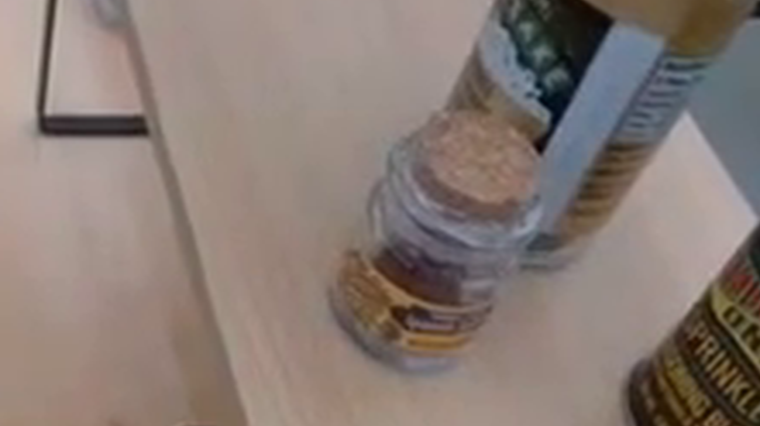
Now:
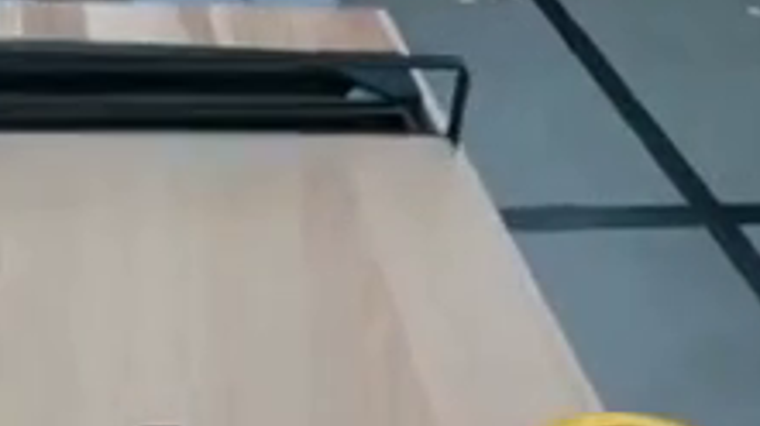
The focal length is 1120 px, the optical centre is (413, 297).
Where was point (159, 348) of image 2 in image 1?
[348, 39]
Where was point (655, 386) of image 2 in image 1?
hidden
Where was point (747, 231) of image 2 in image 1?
hidden
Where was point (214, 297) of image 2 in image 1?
out of view
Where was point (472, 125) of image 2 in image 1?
out of view
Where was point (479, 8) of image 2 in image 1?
out of view
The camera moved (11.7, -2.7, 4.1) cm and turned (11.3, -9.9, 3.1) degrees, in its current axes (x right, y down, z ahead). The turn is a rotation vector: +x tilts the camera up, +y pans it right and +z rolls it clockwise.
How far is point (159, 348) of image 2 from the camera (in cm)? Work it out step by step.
Same point in image 1: (348, 39)
Lens distortion: small
Without the rotation = (348, 39) rotated by (-11.3, 9.9, -3.1) degrees = (534, 263)
Shift in x = 534 − 159 = 375 px
Pixels from centre = 534 − 413 = 121 px
Depth = (focal length × move right − pixels from centre × move ahead) ÷ shift = (1120 × 11.7 − 121 × 4.1) ÷ 375 = (13104 − 496.1) ÷ 375 = 12607.9 ÷ 375 = 33.6 cm
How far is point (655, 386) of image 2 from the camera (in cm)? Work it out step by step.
Same point in image 1: hidden, so can't triangulate
Estimated depth ≈ 168.0 cm
